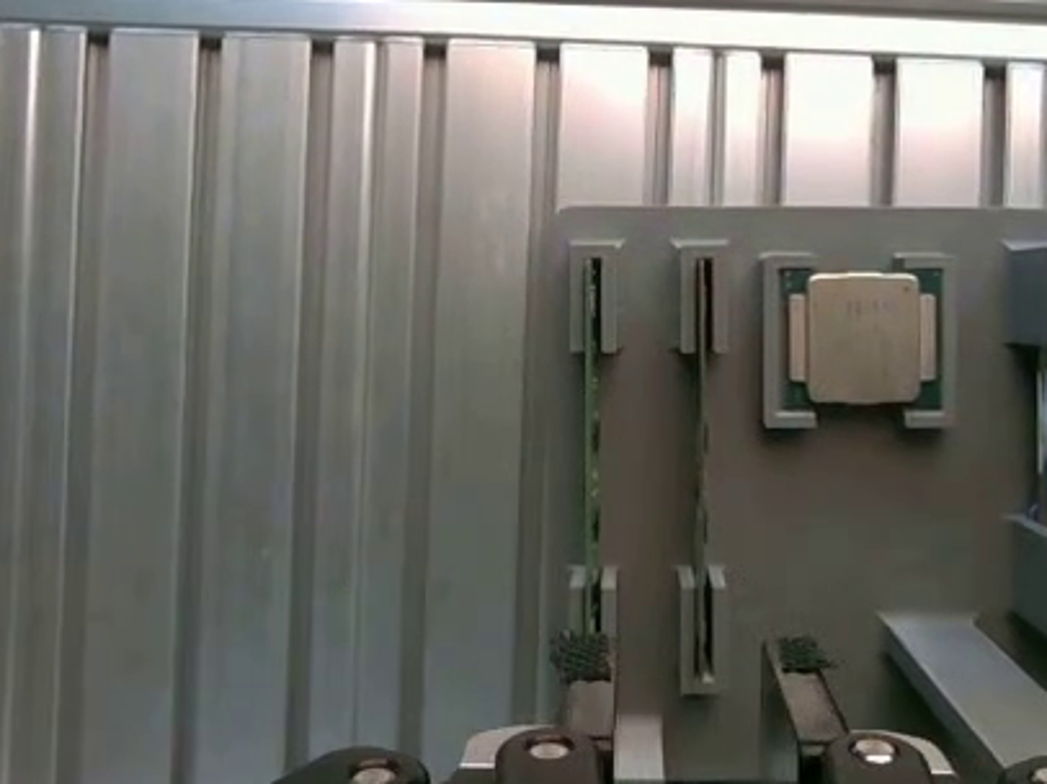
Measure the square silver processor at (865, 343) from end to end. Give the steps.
Physical size ≈ 4.3 cm
Opposite edges: (865, 274), (865, 403)
Size in the image = 403 - 274 = 129 px
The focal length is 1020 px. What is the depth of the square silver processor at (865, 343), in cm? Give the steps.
Depth = focal length * physical size / size in the image = 1020 * 4.3 / 129 = 34.0 cm
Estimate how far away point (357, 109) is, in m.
0.357
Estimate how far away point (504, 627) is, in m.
0.353
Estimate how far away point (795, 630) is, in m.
0.348
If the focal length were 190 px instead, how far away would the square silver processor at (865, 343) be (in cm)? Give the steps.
Depth = focal length * physical size / size in the image = 190 * 4.3 / 129 = 6.3 cm
